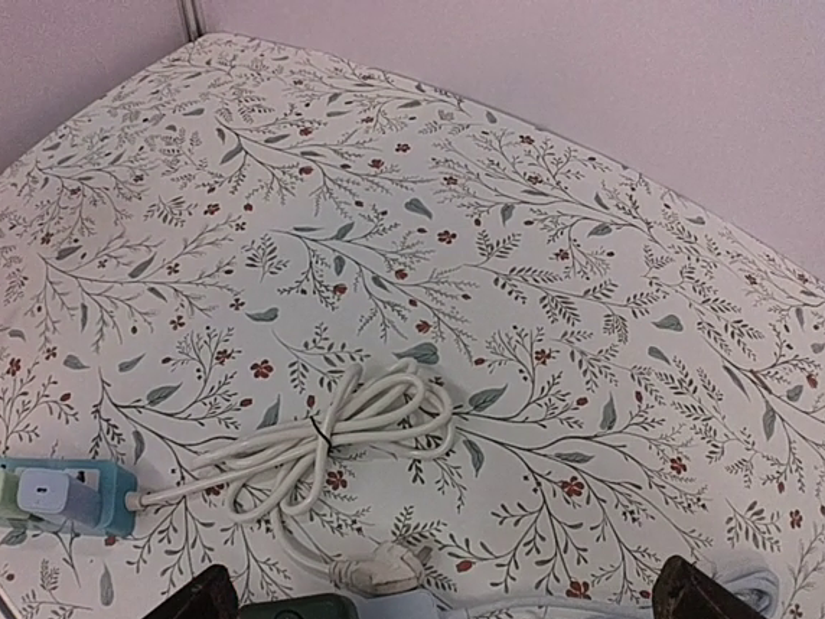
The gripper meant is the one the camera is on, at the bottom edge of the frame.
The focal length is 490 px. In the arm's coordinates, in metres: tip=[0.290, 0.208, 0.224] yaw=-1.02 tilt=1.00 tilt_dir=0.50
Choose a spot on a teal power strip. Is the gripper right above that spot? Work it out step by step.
Teal power strip: at (108, 479)
Where the gripper would land: (419, 613)
Error right in the picture ≈ -0.210 m
Error up in the picture ≈ 0.065 m
Picture right, in the arm's axes = (cos(yaw), sin(yaw)) = (cos(-1.02), sin(-1.02)) = (0.523, -0.852)
Picture up, in the arm's axes = (-sin(yaw), cos(yaw)) = (0.852, 0.523)
Move = error right · picture right + error up · picture up = -0.210 · (0.523, -0.852) + 0.065 · (0.852, 0.523) = (-0.054, 0.213) m
Target = tip + move = (0.290, 0.208) + (-0.054, 0.213) = (0.236, 0.421) m
Distance to move = √((-0.054)² + 0.213²) = 0.220 m
Lined up (within 0.02 m)? 0.220 ≥ 0.02, so no
